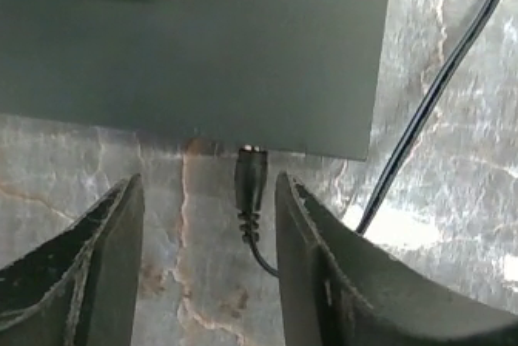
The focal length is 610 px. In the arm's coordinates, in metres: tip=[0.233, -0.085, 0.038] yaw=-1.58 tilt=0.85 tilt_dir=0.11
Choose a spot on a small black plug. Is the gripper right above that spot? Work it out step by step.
Small black plug: pixel (252, 184)
Going straight down, the gripper lands at: (224, 173)
Offset right in the image ≈ 0.009 m
Offset up in the image ≈ -0.003 m
Image right, in the arm's axes = (cos(yaw), sin(yaw)) = (cos(-1.58), sin(-1.58)) = (-0.009, -1.000)
Image up, in the arm's axes = (-sin(yaw), cos(yaw)) = (1.000, -0.009)
Move = offset right × image right + offset up × image up = 0.009 × (-0.009, -1.000) + (-0.003) × (1.000, -0.009) = (-0.003, -0.009) m
Goal = tip + move = (0.233, -0.085) + (-0.003, -0.009) = (0.230, -0.094) m
Length of the move = √((-0.003)² + (-0.009)²) = 0.009 m
Lined up (within 0.02 m)? 0.009 < 0.02, so yes
